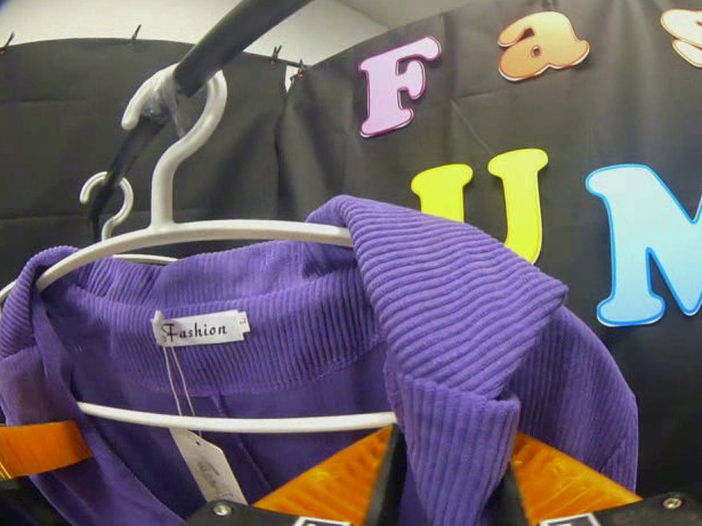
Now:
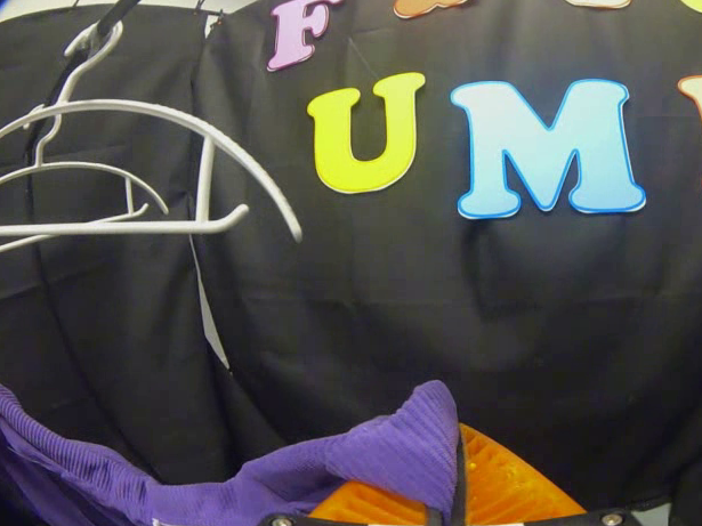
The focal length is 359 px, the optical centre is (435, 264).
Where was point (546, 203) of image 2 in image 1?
[690, 307]
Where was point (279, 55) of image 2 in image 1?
[372, 118]
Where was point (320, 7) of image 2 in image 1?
[414, 63]
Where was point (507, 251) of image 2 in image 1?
[647, 358]
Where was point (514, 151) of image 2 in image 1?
[658, 249]
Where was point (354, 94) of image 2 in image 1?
[465, 171]
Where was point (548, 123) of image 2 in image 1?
[691, 215]
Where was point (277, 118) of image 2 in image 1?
[376, 191]
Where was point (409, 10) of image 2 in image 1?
[517, 71]
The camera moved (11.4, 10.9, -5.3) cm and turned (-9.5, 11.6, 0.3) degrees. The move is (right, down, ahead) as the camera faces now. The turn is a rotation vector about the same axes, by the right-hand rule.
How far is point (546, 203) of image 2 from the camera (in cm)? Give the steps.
In image 1: (690, 307)
Lens distortion: too large to triangulate
Estimated depth ≈ 61.9 cm
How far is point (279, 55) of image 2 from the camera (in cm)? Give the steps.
In image 1: (372, 118)
Lens distortion: too large to triangulate
Estimated depth ≈ 82.0 cm
